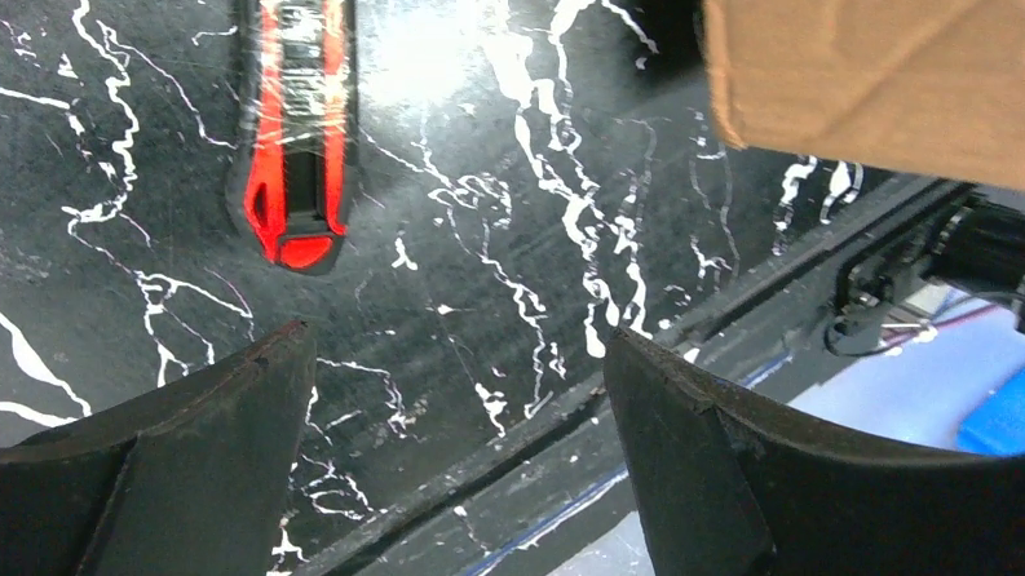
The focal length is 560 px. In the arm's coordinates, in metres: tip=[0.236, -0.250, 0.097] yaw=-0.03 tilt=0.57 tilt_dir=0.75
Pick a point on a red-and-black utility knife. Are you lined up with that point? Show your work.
Red-and-black utility knife: pixel (288, 194)
Spot straight below the gripper: (371, 227)
Error right in the image ≈ -0.031 m
Error up in the image ≈ 0.024 m
Image right, in the arm's axes = (cos(yaw), sin(yaw)) = (cos(-0.03), sin(-0.03)) = (1.000, -0.030)
Image up, in the arm's axes = (-sin(yaw), cos(yaw)) = (0.030, 1.000)
Move = error right × image right + error up × image up = -0.031 × (1.000, -0.030) + 0.024 × (0.030, 1.000) = (-0.030, 0.025) m
Target = tip + move = (0.236, -0.250) + (-0.030, 0.025) = (0.206, -0.225) m
Distance to move = √((-0.030)² + 0.025²) = 0.039 m
Lined up (within 0.02 m)? 0.039 ≥ 0.02, so no
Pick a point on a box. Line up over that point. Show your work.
Box: pixel (866, 45)
Spot straight below the gripper: (371, 227)
Error right in the image ≈ 0.129 m
Error up in the image ≈ 0.070 m
Image right, in the arm's axes = (cos(yaw), sin(yaw)) = (cos(-0.03), sin(-0.03)) = (1.000, -0.030)
Image up, in the arm's axes = (-sin(yaw), cos(yaw)) = (0.030, 1.000)
Move = error right × image right + error up × image up = 0.129 × (1.000, -0.030) + 0.070 × (0.030, 1.000) = (0.131, 0.066) m
Target = tip + move = (0.236, -0.250) + (0.131, 0.066) = (0.367, -0.184) m
Distance to move = √(0.131² + 0.066²) = 0.147 m
Lined up before moving (within 0.02 m)? 0.147 ≥ 0.02, so no
